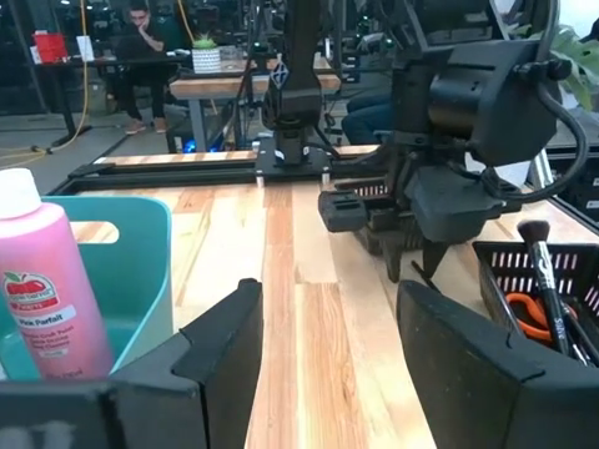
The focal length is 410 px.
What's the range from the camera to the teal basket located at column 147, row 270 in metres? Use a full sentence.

The teal basket located at column 147, row 270 sits 0.342 m from the camera.

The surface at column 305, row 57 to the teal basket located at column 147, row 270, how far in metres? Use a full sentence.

A string stretched from the surface at column 305, row 57 to the teal basket located at column 147, row 270 would measure 0.380 m.

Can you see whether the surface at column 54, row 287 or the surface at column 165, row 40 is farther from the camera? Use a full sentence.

Given the surface at column 54, row 287 and the surface at column 165, row 40, the farther one from the lens is the surface at column 165, row 40.

